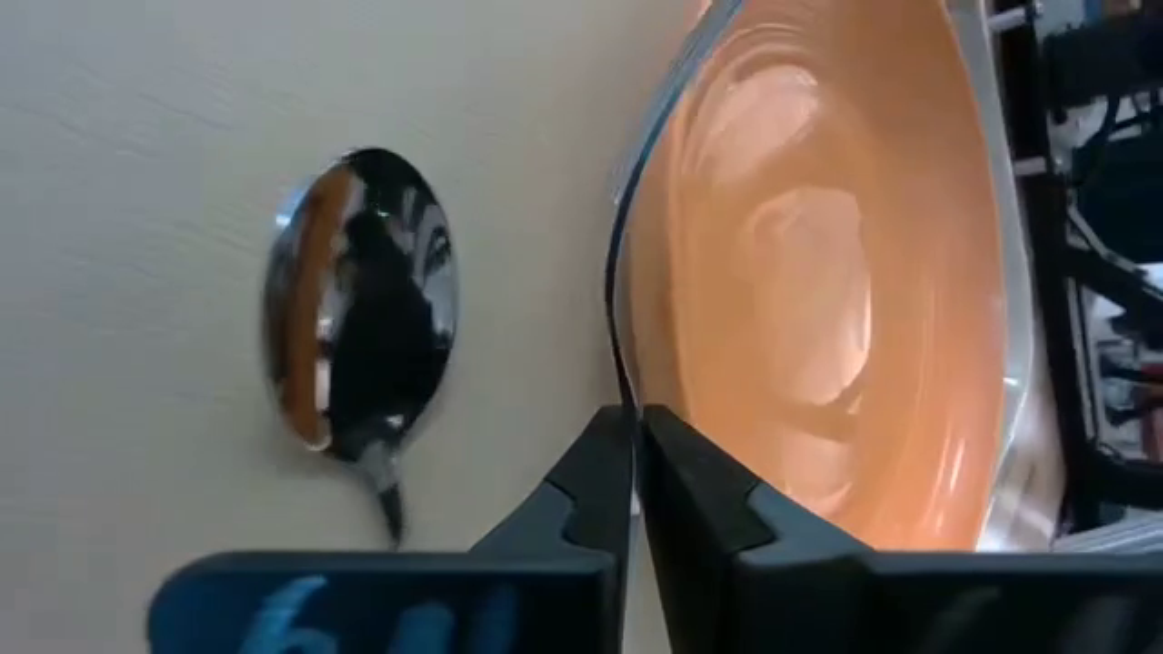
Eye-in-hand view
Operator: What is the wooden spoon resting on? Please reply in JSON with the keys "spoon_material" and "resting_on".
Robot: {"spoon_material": "shiny metal, not wood", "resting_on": "a pale, off-white surface"}
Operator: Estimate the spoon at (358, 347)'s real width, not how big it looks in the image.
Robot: 1.3 inches
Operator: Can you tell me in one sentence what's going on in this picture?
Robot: A dark two-fingered gripper is closed on the rim of an orange container on a pale surface, with a shiny metal utensil lying nearby.
